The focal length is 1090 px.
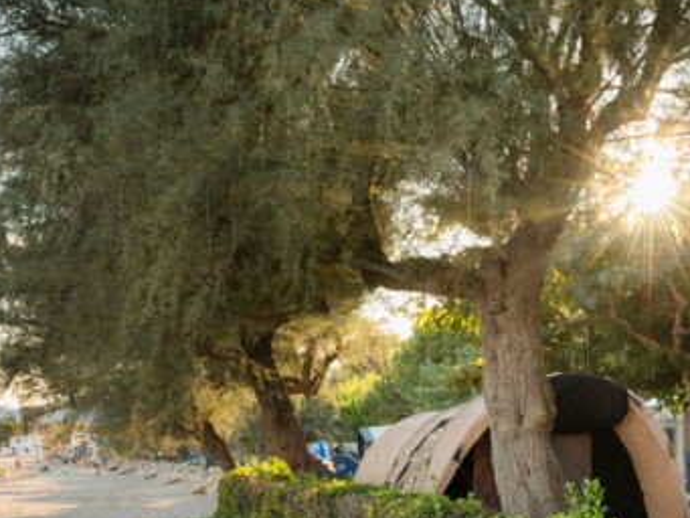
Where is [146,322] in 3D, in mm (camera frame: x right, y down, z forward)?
(-1994, 644, 10846)

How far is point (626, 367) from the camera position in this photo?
18.8 m

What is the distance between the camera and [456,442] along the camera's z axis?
11.7 metres

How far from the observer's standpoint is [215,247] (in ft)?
32.6

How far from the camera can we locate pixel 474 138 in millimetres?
8300

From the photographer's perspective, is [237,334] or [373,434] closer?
[237,334]

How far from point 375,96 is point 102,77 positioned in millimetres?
2916

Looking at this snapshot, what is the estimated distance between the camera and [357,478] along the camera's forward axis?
1610cm

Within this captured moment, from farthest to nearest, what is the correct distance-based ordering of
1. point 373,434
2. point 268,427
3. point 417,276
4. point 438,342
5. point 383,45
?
point 438,342 → point 373,434 → point 268,427 → point 417,276 → point 383,45

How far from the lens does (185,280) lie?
33.2 ft

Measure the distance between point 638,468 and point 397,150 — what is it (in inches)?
214

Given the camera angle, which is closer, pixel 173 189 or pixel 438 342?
pixel 173 189

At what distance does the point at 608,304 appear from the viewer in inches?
693

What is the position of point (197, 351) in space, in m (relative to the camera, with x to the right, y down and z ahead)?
(-1.96, 1.22, 14.37)

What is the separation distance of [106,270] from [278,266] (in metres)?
1.76

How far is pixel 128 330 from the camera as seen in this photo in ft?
35.2

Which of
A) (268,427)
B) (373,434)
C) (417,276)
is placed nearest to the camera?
(417,276)

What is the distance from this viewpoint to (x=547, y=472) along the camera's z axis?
9.45 m

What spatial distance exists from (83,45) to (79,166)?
1.21 m

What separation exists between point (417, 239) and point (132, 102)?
3024 millimetres

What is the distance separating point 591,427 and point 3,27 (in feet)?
24.1

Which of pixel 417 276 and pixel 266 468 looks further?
pixel 266 468

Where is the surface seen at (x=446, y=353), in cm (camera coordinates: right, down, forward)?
(378, 358, 4241)
